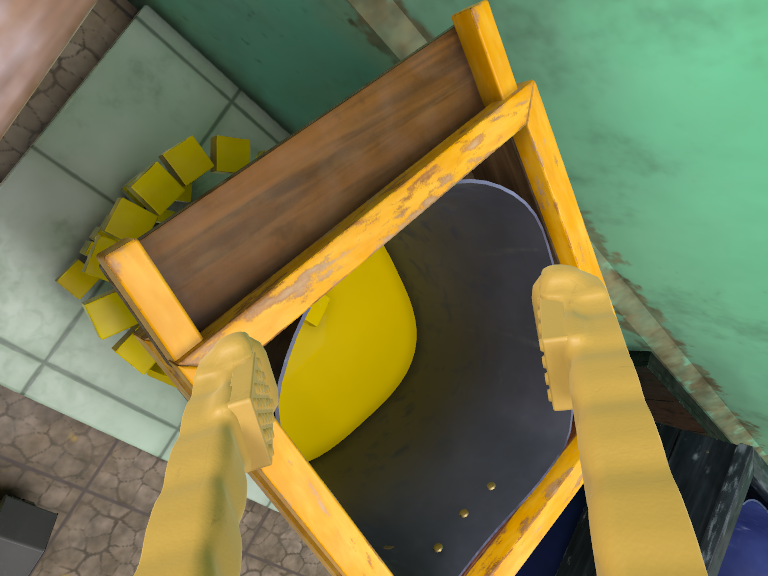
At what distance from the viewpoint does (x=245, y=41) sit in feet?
3.48

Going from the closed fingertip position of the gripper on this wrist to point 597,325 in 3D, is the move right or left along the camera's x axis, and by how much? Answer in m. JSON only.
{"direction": "right", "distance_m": 0.042}

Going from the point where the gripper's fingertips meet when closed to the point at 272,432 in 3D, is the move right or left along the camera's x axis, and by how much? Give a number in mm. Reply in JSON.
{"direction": "left", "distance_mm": 32}

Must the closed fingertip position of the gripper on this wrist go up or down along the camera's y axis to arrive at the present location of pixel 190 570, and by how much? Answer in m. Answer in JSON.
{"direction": "down", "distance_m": 0.026}

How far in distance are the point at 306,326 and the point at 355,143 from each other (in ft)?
1.33

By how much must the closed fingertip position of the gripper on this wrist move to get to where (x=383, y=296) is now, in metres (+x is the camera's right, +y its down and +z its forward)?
(-0.006, -0.001, 0.837)

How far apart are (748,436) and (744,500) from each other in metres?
0.57

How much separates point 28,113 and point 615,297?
1.15 m

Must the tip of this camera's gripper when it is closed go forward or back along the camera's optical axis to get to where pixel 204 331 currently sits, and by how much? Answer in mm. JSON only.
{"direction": "forward", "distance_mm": 324}

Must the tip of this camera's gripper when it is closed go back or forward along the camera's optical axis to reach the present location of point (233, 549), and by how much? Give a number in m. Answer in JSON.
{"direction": "back", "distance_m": 0.068}

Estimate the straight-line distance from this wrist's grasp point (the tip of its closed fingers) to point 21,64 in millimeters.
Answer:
214

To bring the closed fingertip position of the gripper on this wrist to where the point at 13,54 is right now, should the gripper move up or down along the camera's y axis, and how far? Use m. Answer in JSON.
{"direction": "up", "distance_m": 0.114}

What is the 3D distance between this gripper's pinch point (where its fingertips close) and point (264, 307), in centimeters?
34.6

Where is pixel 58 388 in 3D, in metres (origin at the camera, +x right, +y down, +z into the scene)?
(-0.579, 0.179, 1.091)

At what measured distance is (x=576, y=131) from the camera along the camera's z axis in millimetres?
876

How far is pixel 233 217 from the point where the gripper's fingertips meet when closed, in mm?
382

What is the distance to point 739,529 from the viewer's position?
53.12 inches

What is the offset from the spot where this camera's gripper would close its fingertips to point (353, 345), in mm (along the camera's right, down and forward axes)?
(-54, 77, 811)

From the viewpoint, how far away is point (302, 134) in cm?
55.3

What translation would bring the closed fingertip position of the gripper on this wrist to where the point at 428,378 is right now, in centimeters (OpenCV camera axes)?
(6.8, 13.3, 83.5)
